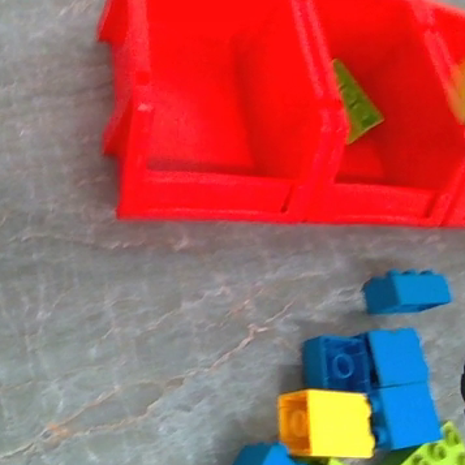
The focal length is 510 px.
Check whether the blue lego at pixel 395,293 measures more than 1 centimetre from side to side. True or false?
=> True.
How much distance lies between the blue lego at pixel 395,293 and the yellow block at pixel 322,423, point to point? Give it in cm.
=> 10.4 centimetres.
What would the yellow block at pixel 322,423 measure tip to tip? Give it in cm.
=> 4.9 centimetres.
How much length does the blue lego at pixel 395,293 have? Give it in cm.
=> 5.7 centimetres.
